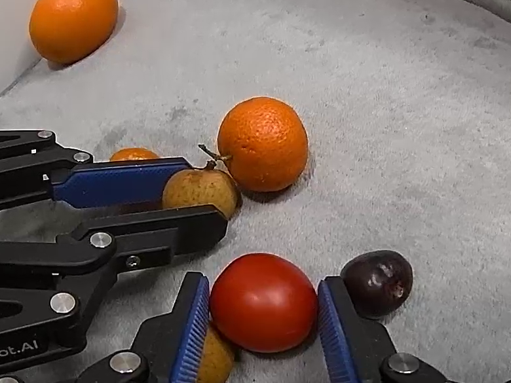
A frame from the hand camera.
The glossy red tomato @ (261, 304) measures 3 cm across.
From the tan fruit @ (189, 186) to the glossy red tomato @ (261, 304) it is 6 cm.
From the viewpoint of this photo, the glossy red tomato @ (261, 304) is 11 cm away.
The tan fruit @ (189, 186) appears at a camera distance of 15 cm.
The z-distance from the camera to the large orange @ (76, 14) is 25 cm.
